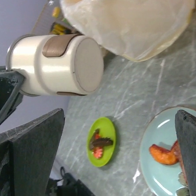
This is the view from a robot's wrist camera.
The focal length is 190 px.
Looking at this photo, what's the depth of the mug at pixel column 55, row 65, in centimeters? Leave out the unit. 19.2
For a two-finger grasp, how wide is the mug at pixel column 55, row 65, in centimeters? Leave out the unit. 6.5
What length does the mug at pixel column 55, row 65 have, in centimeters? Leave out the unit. 10.6
